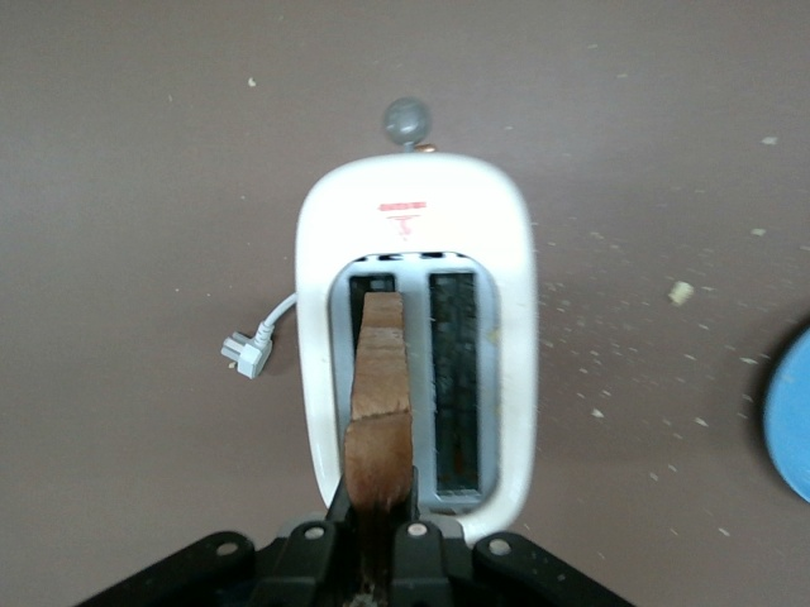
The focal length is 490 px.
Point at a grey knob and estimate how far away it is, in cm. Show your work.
Position in the image: (408, 119)
Edge pixels: (389, 139), (424, 104)
Size in the image = √((424 - 389)² + (139 - 104)²) = 49 px
Actual size ≈ 2.6 cm
Depth = focal length × actual size / size in the image = 490 × 2.6 / 49 = 26.0 cm
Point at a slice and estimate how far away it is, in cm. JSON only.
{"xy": [381, 405], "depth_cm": 14.8}
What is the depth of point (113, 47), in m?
0.396
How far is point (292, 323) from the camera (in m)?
0.428
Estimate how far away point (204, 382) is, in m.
0.446
